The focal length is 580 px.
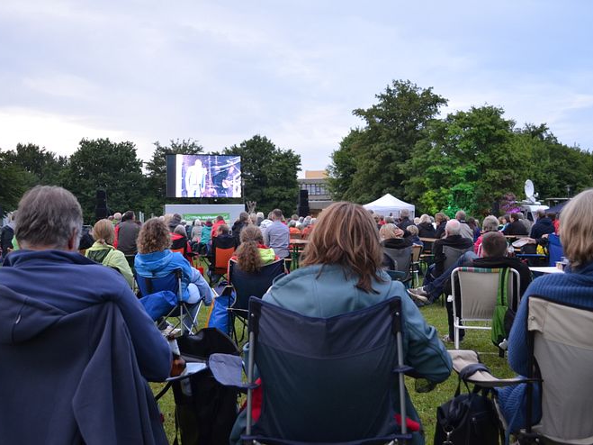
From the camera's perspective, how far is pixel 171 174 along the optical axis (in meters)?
30.8

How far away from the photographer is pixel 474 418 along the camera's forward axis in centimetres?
242

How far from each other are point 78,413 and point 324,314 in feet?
2.91

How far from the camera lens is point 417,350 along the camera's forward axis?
7.29ft

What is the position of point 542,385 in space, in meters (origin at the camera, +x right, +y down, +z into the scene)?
(0.98, 0.65, 2.32)

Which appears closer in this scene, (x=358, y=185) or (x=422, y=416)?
(x=422, y=416)

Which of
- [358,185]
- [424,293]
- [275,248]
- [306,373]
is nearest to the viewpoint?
[306,373]

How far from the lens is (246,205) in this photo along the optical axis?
5454 cm

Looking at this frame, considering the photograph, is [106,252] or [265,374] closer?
[265,374]

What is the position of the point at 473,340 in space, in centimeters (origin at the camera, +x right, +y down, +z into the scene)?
(203, 134, 663)

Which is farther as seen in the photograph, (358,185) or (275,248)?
(358,185)

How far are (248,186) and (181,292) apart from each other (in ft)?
170

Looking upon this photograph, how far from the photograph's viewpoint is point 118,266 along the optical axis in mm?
5544

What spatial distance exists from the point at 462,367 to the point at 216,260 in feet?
24.3

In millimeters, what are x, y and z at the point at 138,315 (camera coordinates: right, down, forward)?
(-522, 307, 1904)

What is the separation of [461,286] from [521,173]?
1446 inches

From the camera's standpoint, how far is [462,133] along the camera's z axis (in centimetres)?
3898

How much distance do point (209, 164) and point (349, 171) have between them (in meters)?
24.0

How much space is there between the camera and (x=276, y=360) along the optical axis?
2.13 metres

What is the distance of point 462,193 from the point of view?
38606mm

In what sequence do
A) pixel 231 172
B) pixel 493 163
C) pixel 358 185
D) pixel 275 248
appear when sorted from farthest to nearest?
1. pixel 358 185
2. pixel 493 163
3. pixel 231 172
4. pixel 275 248

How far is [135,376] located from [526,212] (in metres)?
32.8

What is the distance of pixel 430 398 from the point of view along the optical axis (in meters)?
4.46
